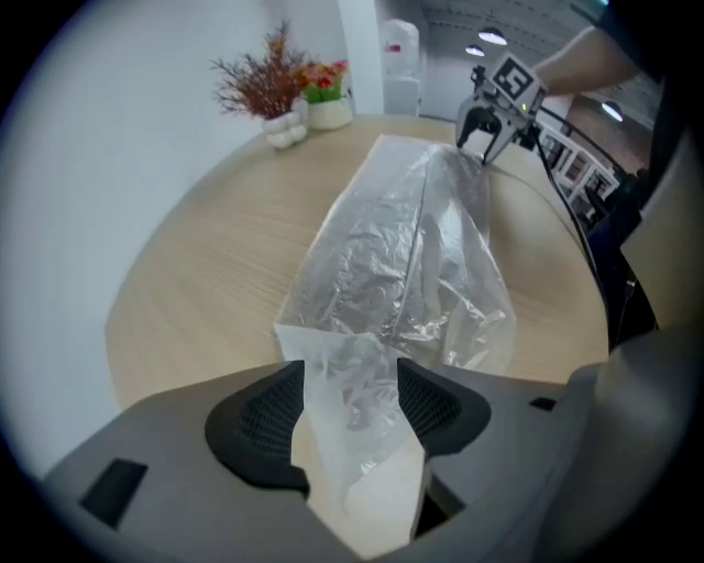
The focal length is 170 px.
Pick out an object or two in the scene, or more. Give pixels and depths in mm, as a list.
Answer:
- bag (407, 253): 163 mm

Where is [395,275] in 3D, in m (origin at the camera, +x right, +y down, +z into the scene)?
(0.043, -0.002, 0.154)

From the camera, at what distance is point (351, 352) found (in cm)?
12.6

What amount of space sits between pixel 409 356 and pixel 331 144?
1.392 ft

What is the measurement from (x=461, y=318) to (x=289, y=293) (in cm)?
16.0

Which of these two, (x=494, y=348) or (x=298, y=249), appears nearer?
(x=494, y=348)

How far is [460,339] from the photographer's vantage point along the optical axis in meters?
0.120

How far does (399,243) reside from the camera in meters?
0.170

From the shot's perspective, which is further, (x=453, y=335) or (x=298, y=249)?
(x=298, y=249)

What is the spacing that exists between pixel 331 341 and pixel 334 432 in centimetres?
7.3

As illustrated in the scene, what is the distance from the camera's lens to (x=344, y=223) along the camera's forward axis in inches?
7.53

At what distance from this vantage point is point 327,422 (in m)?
0.102

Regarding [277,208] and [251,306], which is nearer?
[251,306]

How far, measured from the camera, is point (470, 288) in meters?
0.138

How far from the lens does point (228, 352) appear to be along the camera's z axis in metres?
0.134

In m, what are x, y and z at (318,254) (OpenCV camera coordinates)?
(-0.034, -0.025, 0.175)

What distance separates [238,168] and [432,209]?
1.515 ft

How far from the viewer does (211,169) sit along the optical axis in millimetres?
388
